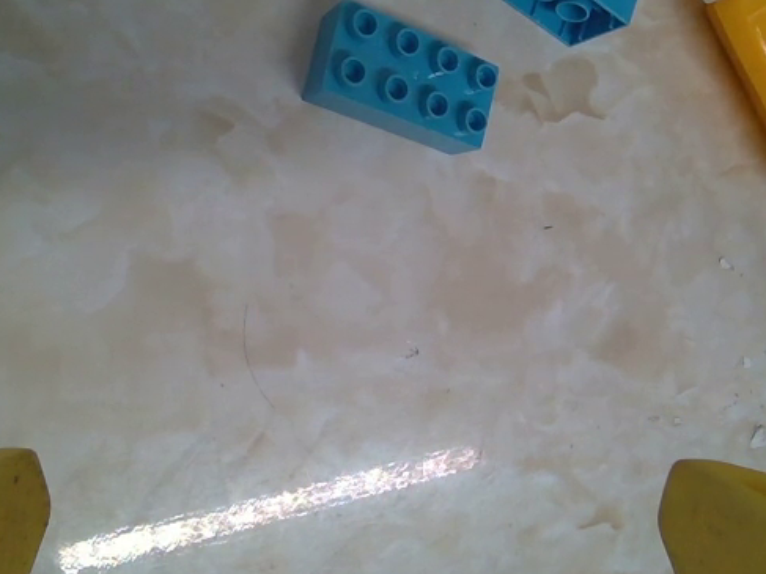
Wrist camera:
How far must the jaws travel forward to reach the level of the blue brick at <386, 74> in centimetres?
14 cm
What's the lateral misalignment of the blue brick at <386, 74> relative to the jaws in centimetres?
right 1 cm
Where does the blue brick at <386, 74> lie vertically with respect to the gripper's line of approach, according to the wrist camera in centimetres?
up 4 cm
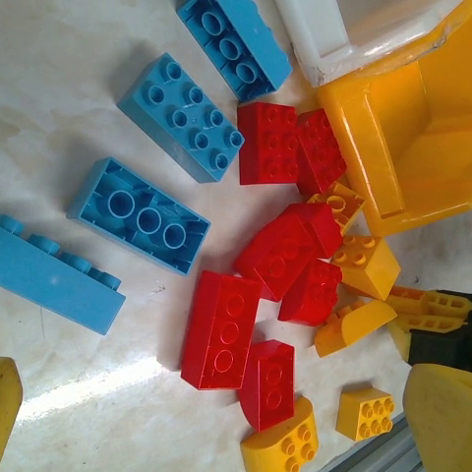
How far must the jaws travel forward to reach the level of the blue brick at <64, 284> in centimetres?
6 cm
What's the lateral misalignment of the blue brick at <64, 284> relative to the jaws in centimetres?
left 6 cm
Where does the white container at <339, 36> lie vertically with respect to the gripper's line of approach, according to the wrist camera in centimetres?
up 8 cm
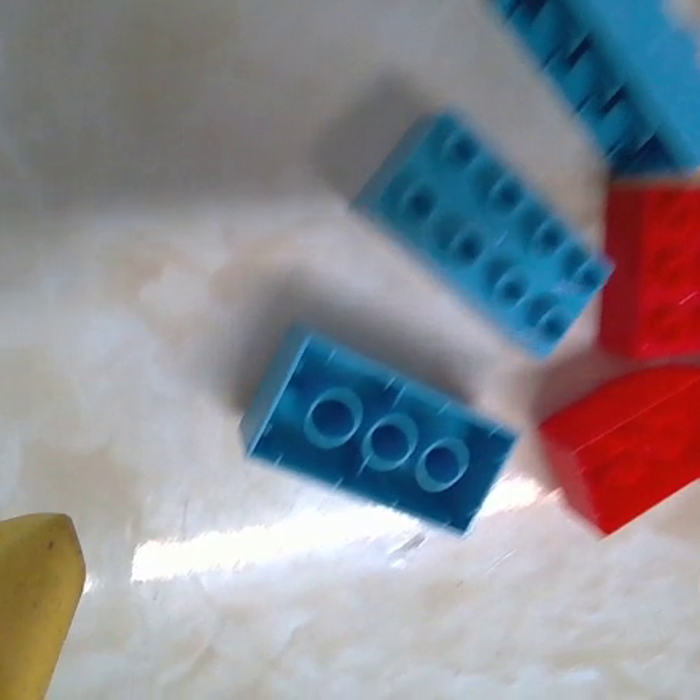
How far must the jaws travel forward to reach the level of the blue lego at <581, 7> in centimetres?
9 cm
What's the lateral misalignment of the blue lego at <581, 7> relative to the jaws in centimetres?
right 4 cm
Where does the blue lego at <581, 7> lie vertically with respect to the gripper's line of approach, according to the wrist camera in centimetres?
up 7 cm
